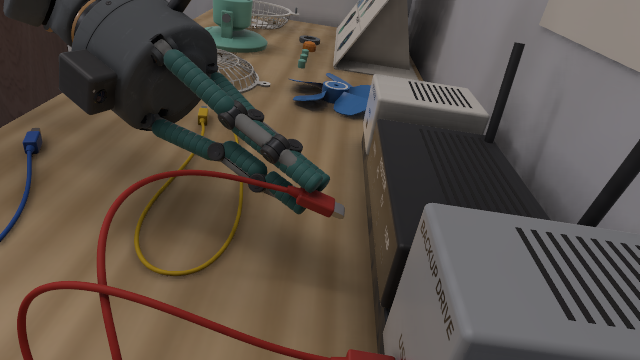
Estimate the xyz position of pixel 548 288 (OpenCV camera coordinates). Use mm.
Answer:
(98, 46, 179)

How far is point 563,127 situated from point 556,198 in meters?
0.07

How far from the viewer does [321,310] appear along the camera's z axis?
331 millimetres

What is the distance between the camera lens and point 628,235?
0.23 meters

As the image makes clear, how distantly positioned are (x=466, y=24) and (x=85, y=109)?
64.9cm

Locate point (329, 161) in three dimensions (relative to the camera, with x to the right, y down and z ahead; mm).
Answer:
(12, -24, 547)

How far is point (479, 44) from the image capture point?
65.6 cm

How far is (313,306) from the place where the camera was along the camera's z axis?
0.33 m

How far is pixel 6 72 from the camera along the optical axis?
4.474 feet

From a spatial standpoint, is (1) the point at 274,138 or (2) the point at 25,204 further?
(2) the point at 25,204

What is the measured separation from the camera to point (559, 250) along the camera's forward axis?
0.20 metres

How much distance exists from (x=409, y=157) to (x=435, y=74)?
22.39 inches

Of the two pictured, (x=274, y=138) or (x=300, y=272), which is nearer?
(x=274, y=138)

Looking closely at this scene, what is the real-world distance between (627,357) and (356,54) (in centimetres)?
90.1

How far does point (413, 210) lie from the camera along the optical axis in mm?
308

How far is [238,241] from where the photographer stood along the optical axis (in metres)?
0.39

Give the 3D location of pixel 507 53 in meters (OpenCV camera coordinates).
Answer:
(0.247, -0.166, 0.549)

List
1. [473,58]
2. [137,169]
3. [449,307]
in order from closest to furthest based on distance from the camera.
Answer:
[449,307] → [137,169] → [473,58]

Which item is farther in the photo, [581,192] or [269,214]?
[269,214]

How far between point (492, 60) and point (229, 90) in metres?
0.41

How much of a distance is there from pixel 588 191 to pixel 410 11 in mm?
1078

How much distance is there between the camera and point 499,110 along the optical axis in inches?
16.86

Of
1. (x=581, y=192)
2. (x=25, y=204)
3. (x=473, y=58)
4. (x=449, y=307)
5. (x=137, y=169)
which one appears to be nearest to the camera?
(x=449, y=307)
